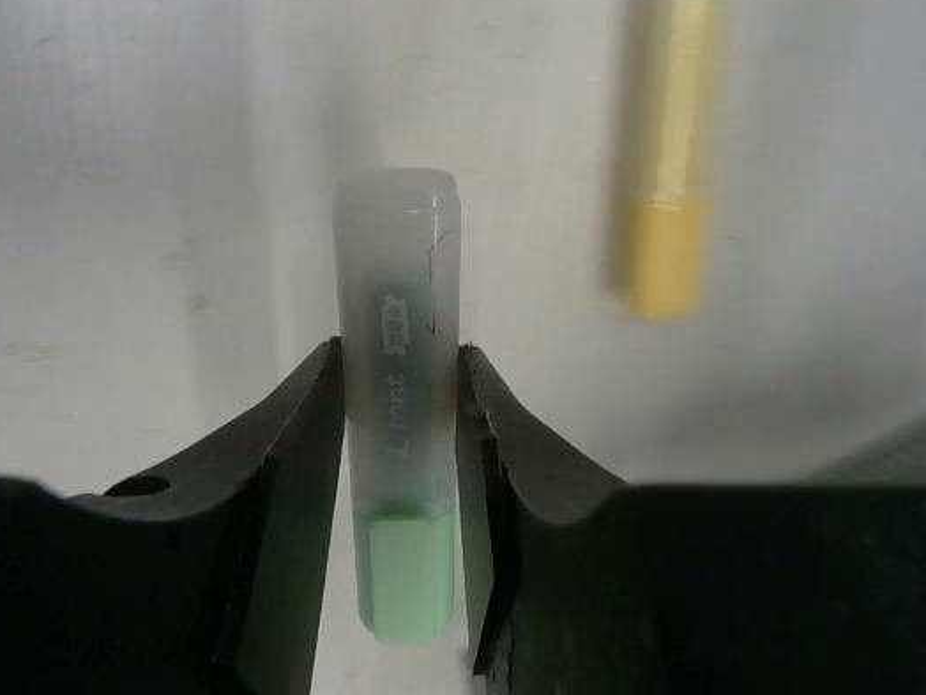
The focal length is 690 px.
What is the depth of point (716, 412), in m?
0.273
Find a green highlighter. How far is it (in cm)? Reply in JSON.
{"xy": [398, 218], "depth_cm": 13.4}
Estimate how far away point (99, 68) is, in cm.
17.4
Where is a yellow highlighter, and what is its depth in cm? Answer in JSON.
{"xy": [675, 4], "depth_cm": 19.6}
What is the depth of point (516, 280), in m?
0.227
